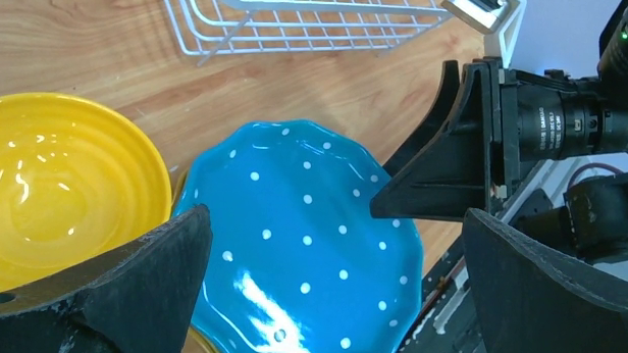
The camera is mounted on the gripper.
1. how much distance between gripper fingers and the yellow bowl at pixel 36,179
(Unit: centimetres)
21.6 cm
